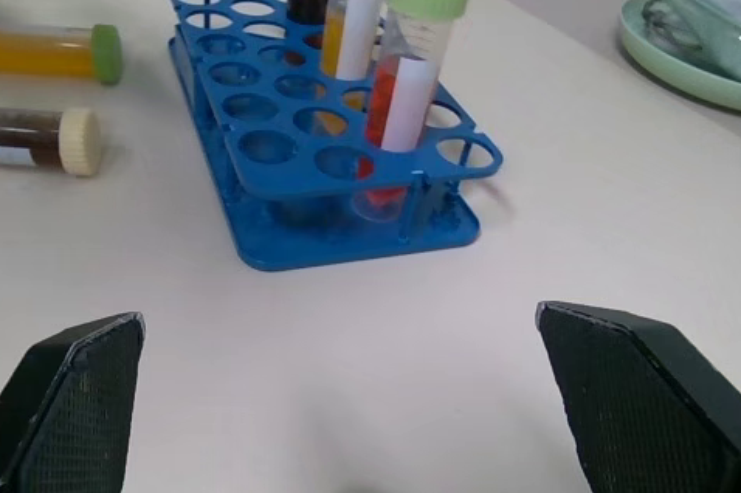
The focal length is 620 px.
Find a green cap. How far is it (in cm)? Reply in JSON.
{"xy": [107, 55], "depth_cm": 36.6}
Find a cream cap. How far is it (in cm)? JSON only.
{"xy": [81, 143], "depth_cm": 29.5}
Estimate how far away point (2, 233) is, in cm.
28.3
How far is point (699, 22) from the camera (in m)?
0.443
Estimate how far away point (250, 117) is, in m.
0.306
